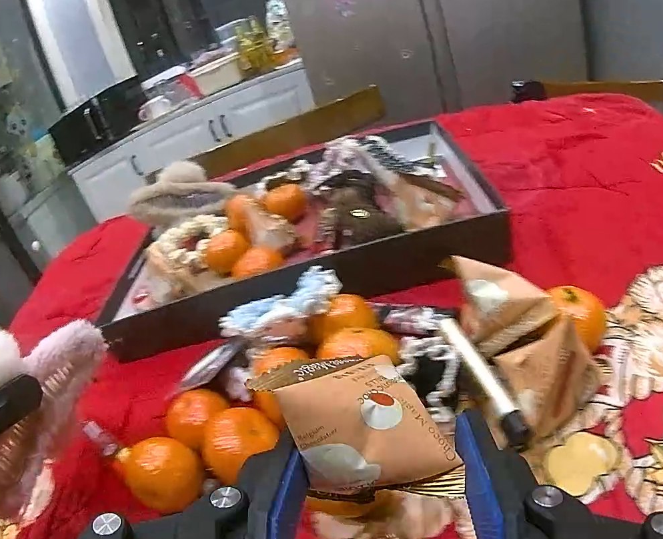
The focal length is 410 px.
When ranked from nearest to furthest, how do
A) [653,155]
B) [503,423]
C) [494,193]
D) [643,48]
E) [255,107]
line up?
1. [503,423]
2. [494,193]
3. [653,155]
4. [643,48]
5. [255,107]

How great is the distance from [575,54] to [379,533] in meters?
1.390

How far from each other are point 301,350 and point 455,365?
91 millimetres

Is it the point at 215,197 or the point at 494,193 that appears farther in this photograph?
the point at 215,197

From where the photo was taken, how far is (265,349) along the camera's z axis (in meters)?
0.213

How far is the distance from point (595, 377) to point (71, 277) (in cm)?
60.5

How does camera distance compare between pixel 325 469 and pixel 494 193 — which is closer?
pixel 325 469

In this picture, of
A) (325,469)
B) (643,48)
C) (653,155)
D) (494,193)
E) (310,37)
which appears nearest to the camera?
(325,469)

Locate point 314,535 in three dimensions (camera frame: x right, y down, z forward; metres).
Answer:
(-0.011, 0.113, 0.150)

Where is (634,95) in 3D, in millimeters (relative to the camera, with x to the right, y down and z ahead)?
(513, -329, 529)

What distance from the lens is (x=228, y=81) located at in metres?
1.614

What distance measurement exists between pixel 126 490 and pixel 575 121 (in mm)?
541

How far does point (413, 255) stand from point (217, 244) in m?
0.166

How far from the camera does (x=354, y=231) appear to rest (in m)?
0.271

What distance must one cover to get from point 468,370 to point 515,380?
24 mm

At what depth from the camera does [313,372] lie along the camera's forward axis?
10.2cm

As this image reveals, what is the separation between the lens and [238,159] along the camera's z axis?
0.796 meters

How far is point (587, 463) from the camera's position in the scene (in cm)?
13.1

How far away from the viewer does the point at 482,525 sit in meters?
0.071

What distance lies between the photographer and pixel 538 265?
0.773ft

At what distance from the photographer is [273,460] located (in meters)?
0.088

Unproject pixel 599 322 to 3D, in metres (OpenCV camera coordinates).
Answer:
(0.127, 0.023, 0.164)
